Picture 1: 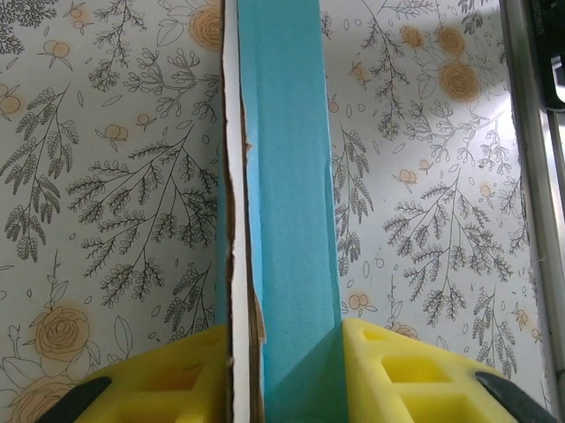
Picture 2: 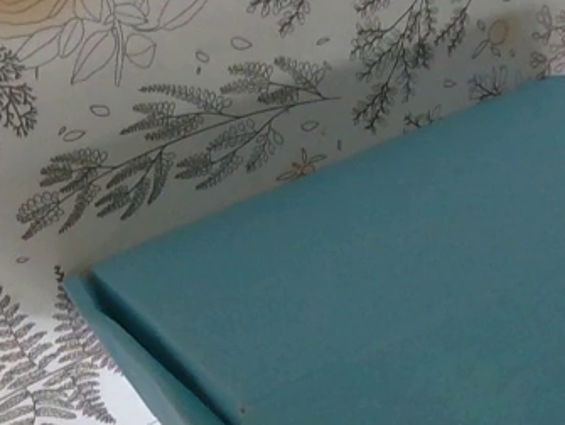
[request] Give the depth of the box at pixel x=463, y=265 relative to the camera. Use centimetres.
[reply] 13.0
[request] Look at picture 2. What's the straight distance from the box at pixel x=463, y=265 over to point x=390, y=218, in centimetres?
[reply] 3.7
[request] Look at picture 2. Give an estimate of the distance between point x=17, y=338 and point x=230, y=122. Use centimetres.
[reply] 9.4
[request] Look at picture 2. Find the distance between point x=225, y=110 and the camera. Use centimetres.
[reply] 21.1
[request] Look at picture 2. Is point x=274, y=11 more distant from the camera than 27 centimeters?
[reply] No.
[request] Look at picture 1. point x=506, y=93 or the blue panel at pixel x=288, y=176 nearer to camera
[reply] blue panel at pixel x=288, y=176
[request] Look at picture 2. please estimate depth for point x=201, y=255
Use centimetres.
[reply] 17.5
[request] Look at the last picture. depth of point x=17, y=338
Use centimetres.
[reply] 19.8
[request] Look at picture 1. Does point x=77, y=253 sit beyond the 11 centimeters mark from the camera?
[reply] Yes.
